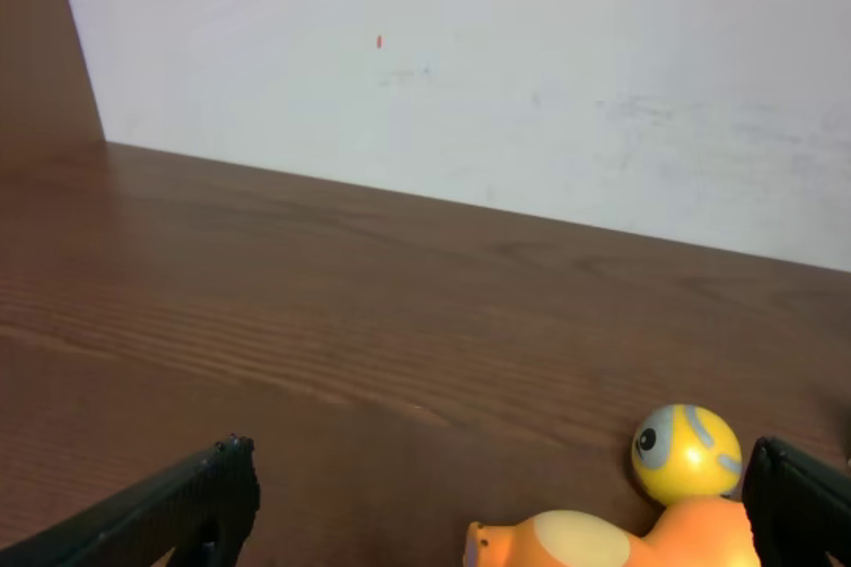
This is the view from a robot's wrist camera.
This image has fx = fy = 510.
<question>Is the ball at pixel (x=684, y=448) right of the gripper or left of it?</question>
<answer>right</answer>
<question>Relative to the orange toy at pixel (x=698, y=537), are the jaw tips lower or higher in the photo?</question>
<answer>higher</answer>
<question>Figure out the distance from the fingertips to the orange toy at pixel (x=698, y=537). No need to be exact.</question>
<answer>16 cm</answer>
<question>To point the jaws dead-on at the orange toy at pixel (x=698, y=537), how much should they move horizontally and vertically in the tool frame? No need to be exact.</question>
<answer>right by 9 cm, down by 12 cm</answer>
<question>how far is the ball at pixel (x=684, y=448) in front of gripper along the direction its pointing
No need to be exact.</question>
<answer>13 cm</answer>
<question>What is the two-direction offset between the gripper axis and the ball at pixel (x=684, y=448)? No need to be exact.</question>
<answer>right by 10 cm, down by 12 cm</answer>
